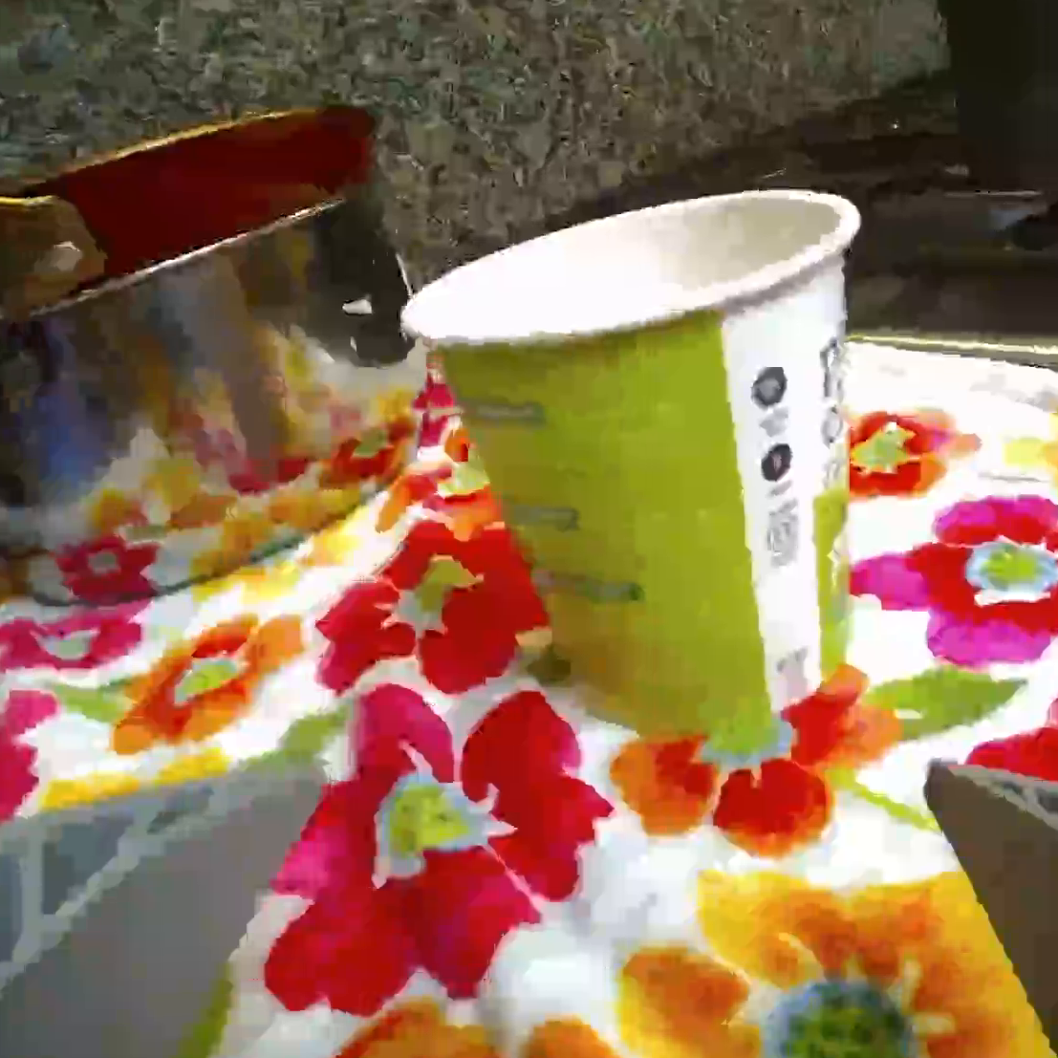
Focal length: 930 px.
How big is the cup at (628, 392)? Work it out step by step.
True span ≈ 10.7 cm
Endpoints: (619, 722), (633, 212)
Span in the image = √((633 − 619)² + (722 − 212)²) = 510 px
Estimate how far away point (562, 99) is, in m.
0.701
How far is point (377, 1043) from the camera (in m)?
0.142
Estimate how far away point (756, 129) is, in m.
0.862
